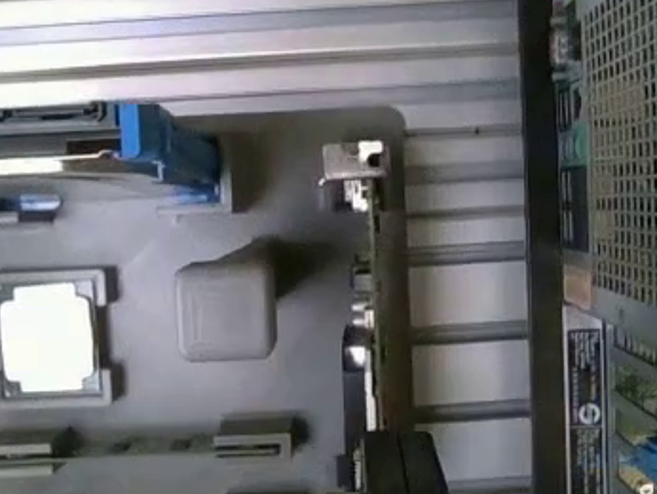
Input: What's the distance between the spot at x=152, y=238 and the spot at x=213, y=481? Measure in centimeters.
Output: They're about 12.1 centimeters apart.
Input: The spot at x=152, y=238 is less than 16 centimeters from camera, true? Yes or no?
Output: No
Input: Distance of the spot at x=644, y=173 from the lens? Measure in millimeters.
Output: The camera is 250 millimeters from the spot at x=644, y=173.
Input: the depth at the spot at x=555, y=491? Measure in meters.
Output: About 0.356 meters from the camera.
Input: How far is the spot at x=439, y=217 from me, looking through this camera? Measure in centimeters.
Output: Somewhere near 36.7 centimeters.
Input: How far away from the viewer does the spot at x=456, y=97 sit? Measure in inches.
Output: I'd say 14.3 inches.
